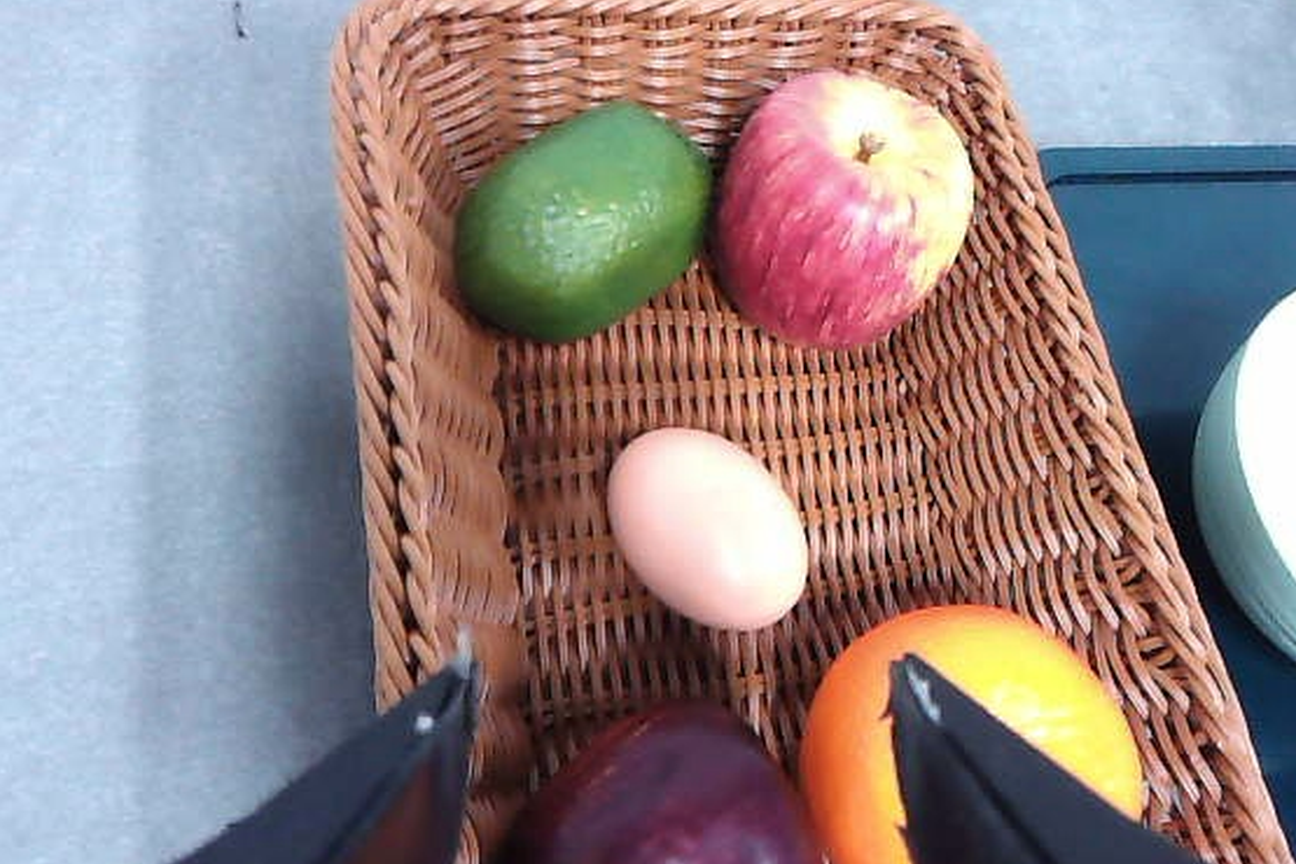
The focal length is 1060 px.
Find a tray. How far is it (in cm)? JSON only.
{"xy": [1192, 239], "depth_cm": 40.3}
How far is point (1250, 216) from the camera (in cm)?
41.4
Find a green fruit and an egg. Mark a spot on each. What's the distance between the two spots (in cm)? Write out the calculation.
Green fruit: at (584, 220), depth: about 27.5 cm
Egg: at (704, 524), depth: about 26.5 cm
Gap across the image: about 8.4 cm
Depth gap = 27.5 - 26.5 = 1.0 cm
Distance = sqrt(gap across the image^2 + depth gap^2) = sqrt(8.4^2 + 1.0^2) = 8.5 cm
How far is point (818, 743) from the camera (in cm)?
25.2
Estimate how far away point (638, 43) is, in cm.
31.7
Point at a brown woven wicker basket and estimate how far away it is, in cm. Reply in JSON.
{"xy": [958, 458], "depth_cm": 32.0}
